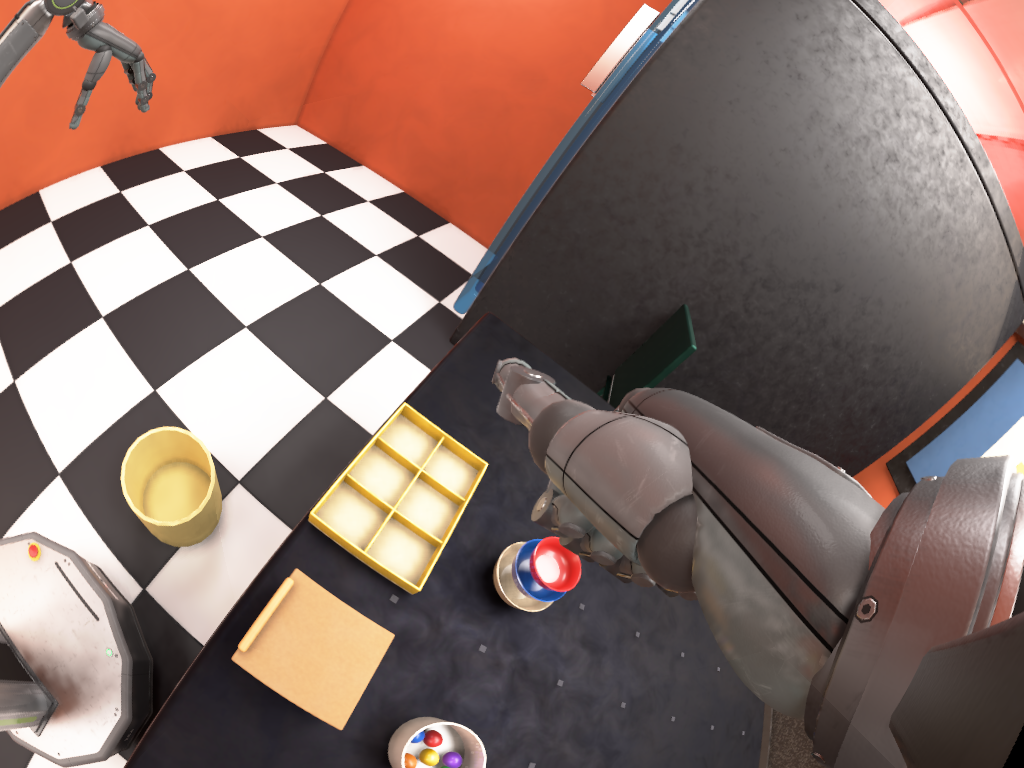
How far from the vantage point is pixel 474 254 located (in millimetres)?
2808

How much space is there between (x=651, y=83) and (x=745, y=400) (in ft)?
4.775

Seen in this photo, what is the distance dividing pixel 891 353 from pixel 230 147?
4.387 meters

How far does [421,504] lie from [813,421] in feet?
6.352

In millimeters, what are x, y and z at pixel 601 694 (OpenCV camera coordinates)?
(153, 531, 505)

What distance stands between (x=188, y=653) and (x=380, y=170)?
11.200ft

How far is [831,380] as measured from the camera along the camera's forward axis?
1.418 metres

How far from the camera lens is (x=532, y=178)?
8.403 feet

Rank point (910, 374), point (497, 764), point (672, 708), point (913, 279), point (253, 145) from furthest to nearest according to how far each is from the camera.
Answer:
1. point (253, 145)
2. point (910, 374)
3. point (913, 279)
4. point (672, 708)
5. point (497, 764)

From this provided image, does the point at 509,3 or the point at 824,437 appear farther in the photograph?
the point at 509,3

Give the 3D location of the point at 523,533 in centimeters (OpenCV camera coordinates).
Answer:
(2.0, 26.4, 65.3)

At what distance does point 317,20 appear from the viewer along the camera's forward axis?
6.306 ft

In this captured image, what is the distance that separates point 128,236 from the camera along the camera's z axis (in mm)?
1187

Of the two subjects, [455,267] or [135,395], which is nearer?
[135,395]

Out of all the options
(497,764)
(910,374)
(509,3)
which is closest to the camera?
(497,764)

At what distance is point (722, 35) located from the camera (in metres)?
0.863

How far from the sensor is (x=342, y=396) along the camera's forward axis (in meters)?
1.475

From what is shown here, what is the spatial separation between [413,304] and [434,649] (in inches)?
73.45

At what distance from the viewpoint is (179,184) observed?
1565 millimetres

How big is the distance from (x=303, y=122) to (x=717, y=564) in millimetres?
4209

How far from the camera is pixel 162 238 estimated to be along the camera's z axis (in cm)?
132.0

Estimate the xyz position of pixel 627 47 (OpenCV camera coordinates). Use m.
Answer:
(0.430, -1.251, 1.019)

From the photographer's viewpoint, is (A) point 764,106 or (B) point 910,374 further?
(B) point 910,374
